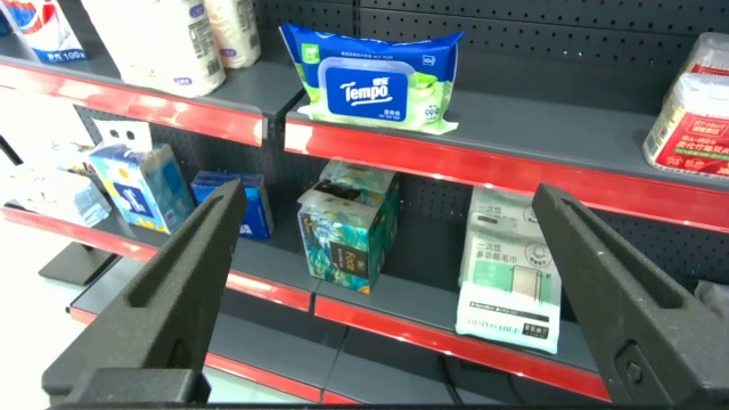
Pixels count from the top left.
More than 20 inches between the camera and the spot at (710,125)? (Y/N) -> N
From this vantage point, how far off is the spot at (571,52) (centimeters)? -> 59.1 centimeters
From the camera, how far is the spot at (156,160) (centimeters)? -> 74.6 centimeters
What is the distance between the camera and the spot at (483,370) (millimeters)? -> 964 millimeters
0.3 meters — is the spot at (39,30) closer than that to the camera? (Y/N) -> N
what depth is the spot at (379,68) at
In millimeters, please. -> 400 millimeters
